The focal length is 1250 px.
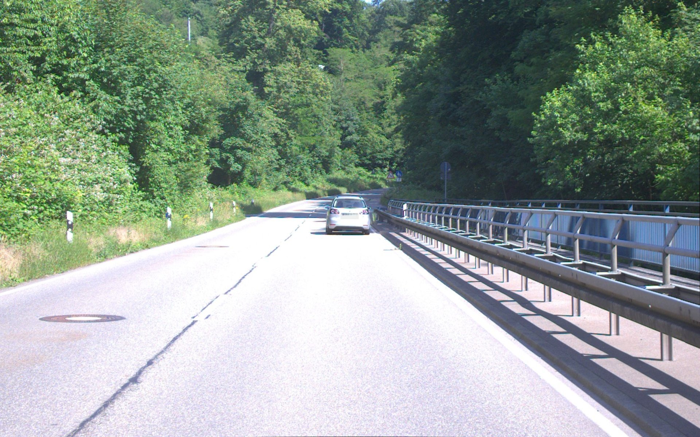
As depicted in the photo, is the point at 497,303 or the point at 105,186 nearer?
the point at 497,303

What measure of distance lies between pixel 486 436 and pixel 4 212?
19.5 metres

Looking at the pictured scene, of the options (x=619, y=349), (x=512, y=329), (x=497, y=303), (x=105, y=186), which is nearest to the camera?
(x=619, y=349)

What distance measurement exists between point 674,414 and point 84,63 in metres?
36.1

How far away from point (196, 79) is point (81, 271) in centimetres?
3020

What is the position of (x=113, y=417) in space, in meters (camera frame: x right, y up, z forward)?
(-1.65, -1.42, 8.77)

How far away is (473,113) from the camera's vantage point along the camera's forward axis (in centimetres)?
7326

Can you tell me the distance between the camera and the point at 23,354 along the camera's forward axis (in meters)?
12.1

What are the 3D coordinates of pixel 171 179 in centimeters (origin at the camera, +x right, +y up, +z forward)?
(-684, 133, 4860)

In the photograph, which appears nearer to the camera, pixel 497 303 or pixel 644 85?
pixel 497 303

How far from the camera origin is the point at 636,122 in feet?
118

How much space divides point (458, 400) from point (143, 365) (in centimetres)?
333

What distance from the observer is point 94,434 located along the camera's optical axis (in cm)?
811

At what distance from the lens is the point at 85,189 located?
34.0 m

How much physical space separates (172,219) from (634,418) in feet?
133

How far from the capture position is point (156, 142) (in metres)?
47.0

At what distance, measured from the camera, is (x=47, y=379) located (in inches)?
413

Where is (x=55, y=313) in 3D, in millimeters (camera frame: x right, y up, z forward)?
(-3778, -1284, 16181)

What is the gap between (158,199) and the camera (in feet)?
147

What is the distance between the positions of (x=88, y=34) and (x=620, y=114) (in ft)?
59.7

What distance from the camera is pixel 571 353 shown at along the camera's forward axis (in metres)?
11.7

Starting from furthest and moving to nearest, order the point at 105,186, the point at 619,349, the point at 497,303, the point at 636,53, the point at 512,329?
the point at 636,53 > the point at 105,186 > the point at 497,303 > the point at 512,329 > the point at 619,349

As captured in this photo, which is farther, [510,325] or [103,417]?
[510,325]
